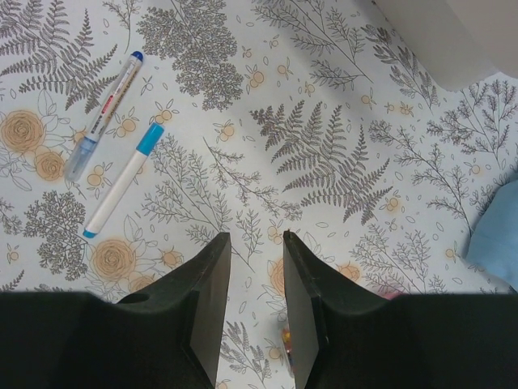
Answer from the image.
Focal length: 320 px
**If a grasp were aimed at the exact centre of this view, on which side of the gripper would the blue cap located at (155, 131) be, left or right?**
left

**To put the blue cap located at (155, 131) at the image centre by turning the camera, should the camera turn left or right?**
left

